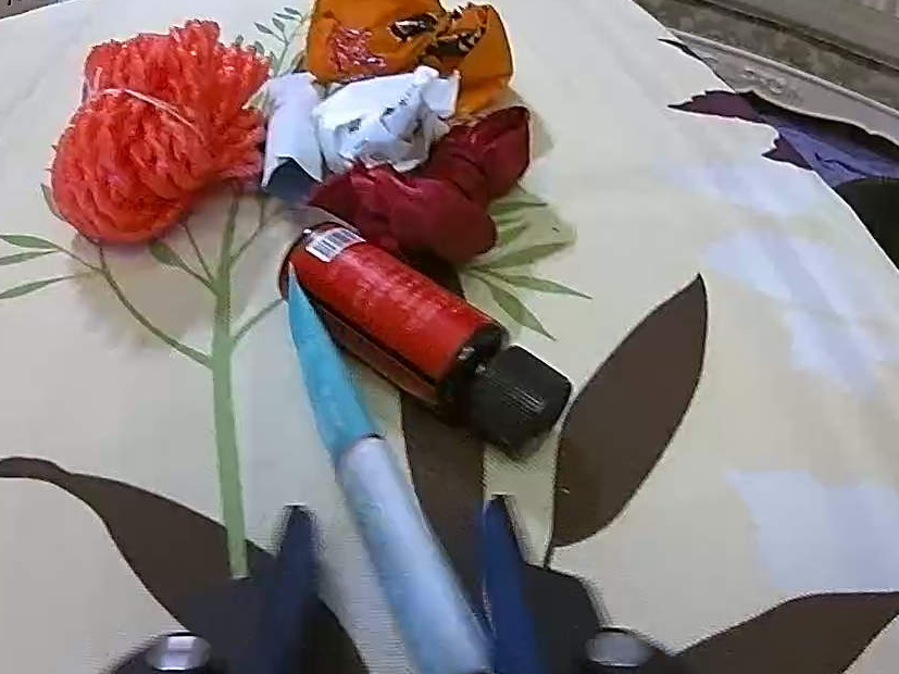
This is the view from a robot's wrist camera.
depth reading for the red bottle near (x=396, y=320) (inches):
5.4
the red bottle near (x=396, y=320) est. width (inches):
0.9
